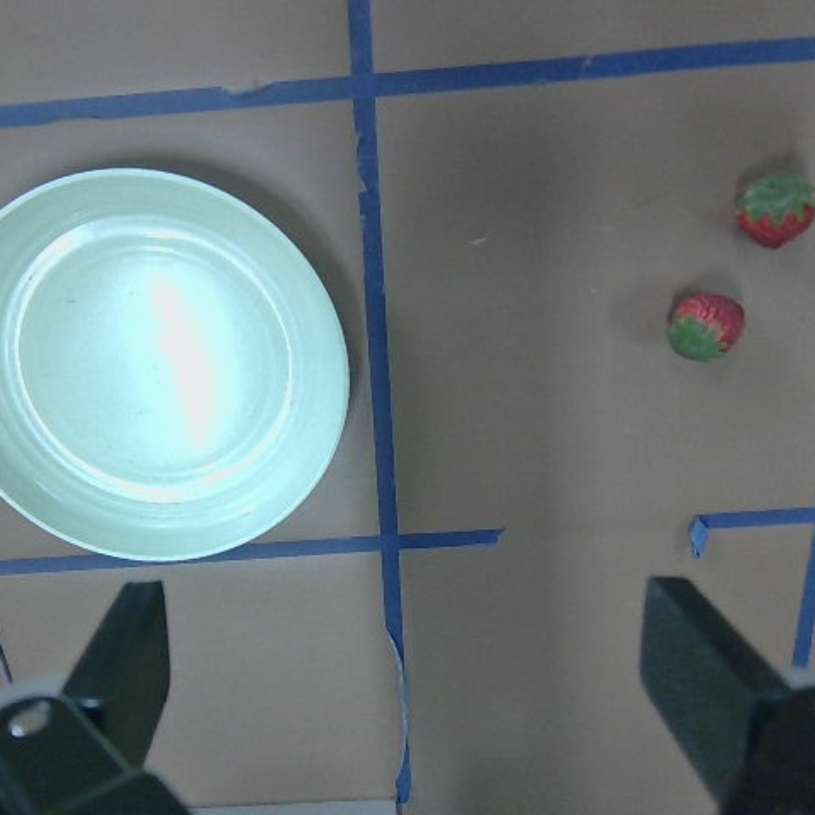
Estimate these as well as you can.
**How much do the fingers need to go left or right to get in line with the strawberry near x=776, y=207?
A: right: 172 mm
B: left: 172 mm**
A: right: 172 mm

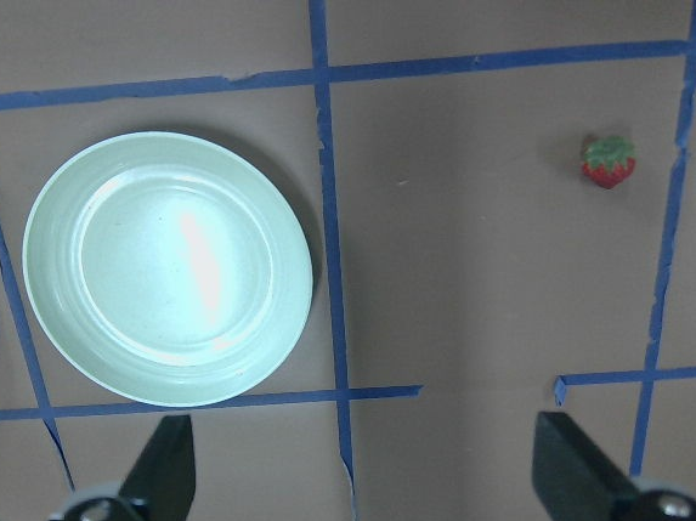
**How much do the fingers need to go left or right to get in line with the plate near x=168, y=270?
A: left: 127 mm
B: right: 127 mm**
A: left: 127 mm

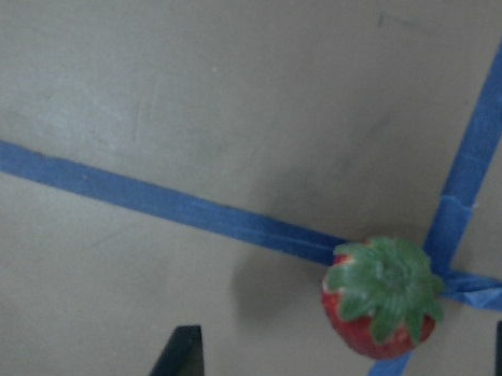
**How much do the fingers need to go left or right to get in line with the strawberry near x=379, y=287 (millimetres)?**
right: 6 mm

